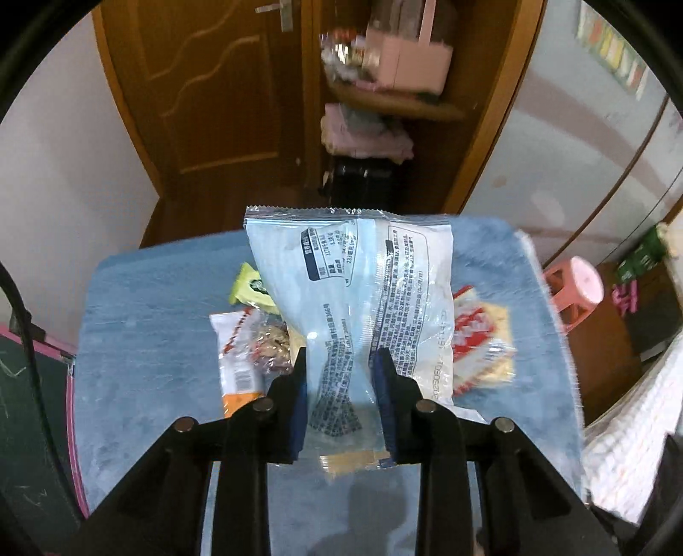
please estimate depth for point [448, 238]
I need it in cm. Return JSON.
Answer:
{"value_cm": 15.2}
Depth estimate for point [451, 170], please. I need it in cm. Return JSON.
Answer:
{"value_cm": 60.2}
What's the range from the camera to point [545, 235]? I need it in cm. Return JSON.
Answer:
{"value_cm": 85.1}
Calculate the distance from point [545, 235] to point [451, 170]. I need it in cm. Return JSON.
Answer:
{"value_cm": 63.2}
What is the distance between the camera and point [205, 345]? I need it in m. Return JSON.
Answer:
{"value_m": 0.242}
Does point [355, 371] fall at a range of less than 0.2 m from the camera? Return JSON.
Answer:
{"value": true}
